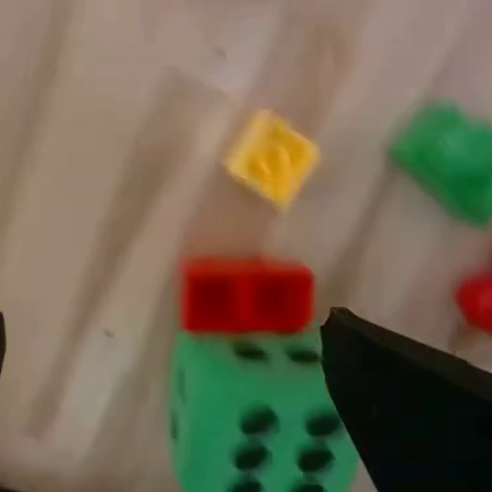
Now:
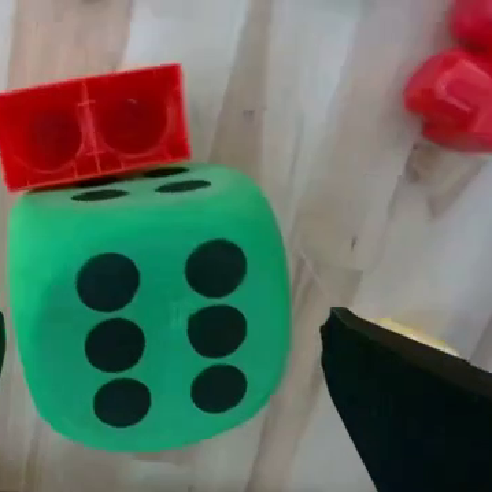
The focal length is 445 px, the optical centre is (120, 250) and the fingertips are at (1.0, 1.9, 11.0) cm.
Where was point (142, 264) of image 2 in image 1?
[278, 411]
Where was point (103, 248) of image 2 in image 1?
[255, 397]
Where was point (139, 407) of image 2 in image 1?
out of view
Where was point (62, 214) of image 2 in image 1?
[227, 363]
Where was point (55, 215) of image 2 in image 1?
[221, 362]
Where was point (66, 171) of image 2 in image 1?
[225, 326]
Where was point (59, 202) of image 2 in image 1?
[223, 351]
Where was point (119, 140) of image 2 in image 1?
[262, 313]
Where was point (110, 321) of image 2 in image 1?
[254, 448]
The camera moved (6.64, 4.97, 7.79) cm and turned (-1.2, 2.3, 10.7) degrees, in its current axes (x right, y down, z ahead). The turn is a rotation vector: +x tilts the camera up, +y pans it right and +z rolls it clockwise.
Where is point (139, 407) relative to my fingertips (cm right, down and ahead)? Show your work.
In image 1: out of view, so can't triangulate
Estimated depth ≈ 11.6 cm
Right of the camera = (x - centre x) × depth / focal length = (139 - 120) × 11.6 / 445 = 0.5 cm
Down from the camera = (y - centre y) × depth / focal length = (407 - 250) × 11.6 / 445 = 4.1 cm
From the fingertips = (right, down, depth) - fingertips = (0.5, 4.1, 11.6) - (1.0, 1.9, 11.0) = (-0.5, 2.2, 0.6) cm
If I closed now, would that point be between the fingertips? no
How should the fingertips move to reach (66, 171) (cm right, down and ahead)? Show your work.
In image 1: (225, 326)
Lens distortion: small
Without the rotation = (225, 326) rotated by (1.2, -2.3, -10.7) degrees = (217, 297)
Shift in x = 217 - 66 = 151 px
Pixels from centre = 217 - 120 = 97 px
Depth = (focal length × move right - pixels from centre × move ahead) / shift = (445 × 6.64 - 97 × 7.79) / 151 = (2954.8 - 755.63) / 151 = 2199.17 / 151 = 14.6 cm
Right of the camera = (x - centre x) × depth / focal length = (66 - 120) × 14.6 / 445 = -1.8 cm
Down from the camera = (y - centre y) × depth / focal length = (171 - 250) × 14.6 / 445 = -2.6 cm
From the fingertips = (right, down, depth) - fingertips = (-1.8, -2.6, 14.6) - (1.0, 1.9, 11.0) = (-2.8, -4.5, 3.6) cm
If I closed now, would that point be between the fingertips? no
